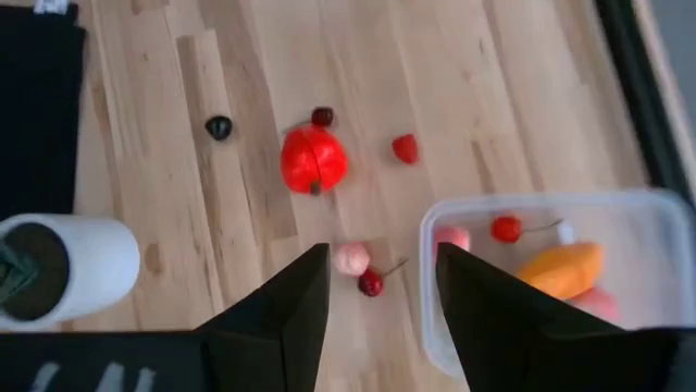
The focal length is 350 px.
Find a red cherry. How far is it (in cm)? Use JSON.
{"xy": [506, 227], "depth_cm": 30.0}
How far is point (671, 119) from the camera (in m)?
0.30
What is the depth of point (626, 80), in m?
0.31
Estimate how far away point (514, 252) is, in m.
0.32
